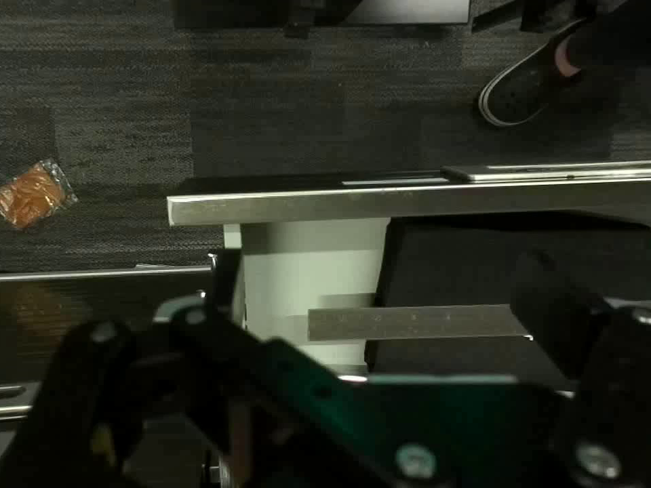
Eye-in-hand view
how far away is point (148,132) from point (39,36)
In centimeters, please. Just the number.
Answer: 29.6
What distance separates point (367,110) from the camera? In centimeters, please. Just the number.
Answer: 114.3
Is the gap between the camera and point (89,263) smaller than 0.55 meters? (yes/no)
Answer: no
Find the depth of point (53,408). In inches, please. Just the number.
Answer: 3.2
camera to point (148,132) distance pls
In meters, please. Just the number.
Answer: 1.093
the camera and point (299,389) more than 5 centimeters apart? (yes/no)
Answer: yes
